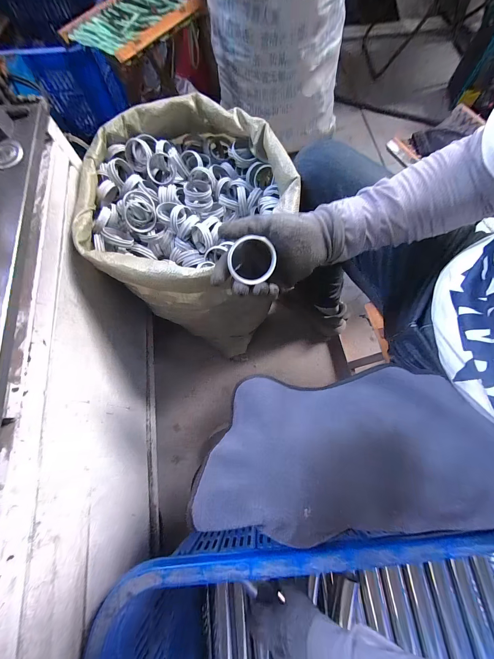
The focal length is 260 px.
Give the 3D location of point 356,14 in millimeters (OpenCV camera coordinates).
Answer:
(518, -1491, 1212)

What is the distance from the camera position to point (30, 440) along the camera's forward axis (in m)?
0.318

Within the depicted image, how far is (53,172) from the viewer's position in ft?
1.489

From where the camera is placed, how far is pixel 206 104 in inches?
20.33

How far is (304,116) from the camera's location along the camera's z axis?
89.0 cm

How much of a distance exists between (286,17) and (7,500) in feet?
3.591

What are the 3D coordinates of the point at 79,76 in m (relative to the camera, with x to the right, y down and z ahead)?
(-0.516, -0.780, 0.787)

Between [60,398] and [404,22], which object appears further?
[404,22]

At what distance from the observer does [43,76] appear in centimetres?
77.2

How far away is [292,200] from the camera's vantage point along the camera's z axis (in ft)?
1.480

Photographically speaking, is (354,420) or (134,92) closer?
(354,420)

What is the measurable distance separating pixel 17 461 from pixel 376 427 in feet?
1.377

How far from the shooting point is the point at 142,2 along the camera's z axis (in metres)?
0.716

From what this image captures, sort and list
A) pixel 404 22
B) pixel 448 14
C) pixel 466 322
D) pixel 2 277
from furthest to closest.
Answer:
pixel 404 22
pixel 448 14
pixel 2 277
pixel 466 322

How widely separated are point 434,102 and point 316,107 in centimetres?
62.5

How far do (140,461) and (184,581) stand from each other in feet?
1.028

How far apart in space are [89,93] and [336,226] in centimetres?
104.0

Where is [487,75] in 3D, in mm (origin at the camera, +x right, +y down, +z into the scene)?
(890, -940, 947)

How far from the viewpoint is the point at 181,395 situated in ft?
2.571

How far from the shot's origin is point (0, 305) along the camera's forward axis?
1.040 ft

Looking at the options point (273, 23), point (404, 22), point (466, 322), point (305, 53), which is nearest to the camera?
point (466, 322)

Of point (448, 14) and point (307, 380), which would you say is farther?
point (448, 14)

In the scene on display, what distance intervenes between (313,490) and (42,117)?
0.702m
